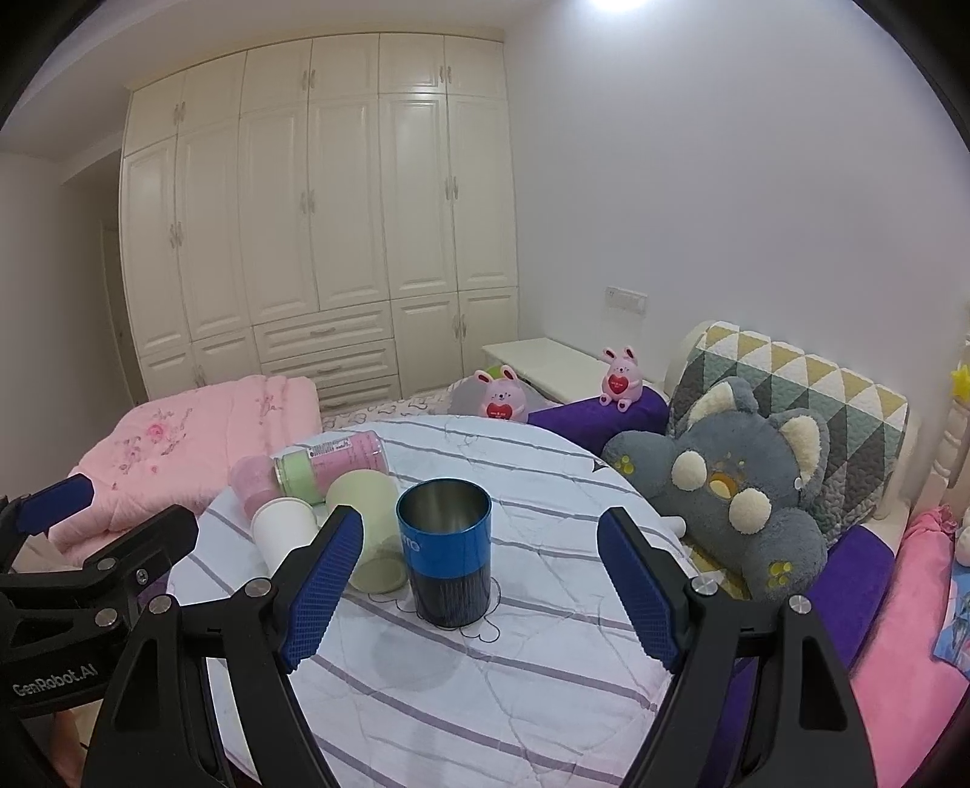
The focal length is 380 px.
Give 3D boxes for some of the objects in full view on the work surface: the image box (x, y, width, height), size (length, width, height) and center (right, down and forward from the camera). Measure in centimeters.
1. blue metal cup: [396, 479, 96, 149]; [6.5, 6.5, 10.3]; [-2.6, 12.6, 26.4] cm

